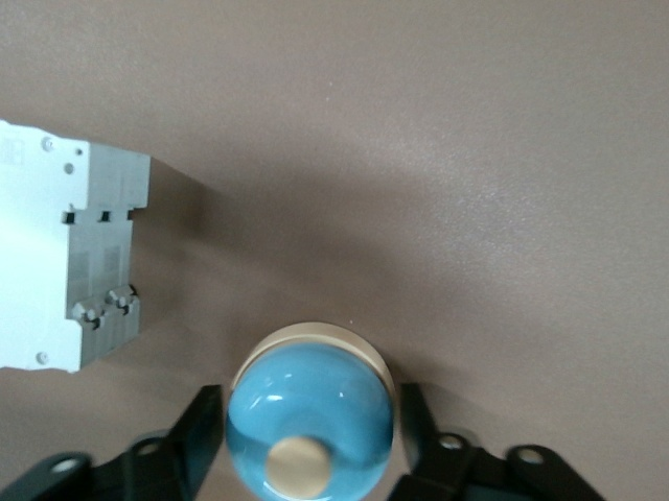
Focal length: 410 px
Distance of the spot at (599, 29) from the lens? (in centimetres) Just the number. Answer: 13.7
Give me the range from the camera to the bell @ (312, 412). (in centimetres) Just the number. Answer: 12.3
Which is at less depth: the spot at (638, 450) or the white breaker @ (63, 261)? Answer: white breaker @ (63, 261)
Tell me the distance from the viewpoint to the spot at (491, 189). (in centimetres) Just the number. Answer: 14.6
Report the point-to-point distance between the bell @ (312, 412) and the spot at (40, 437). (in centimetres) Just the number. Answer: 13.1
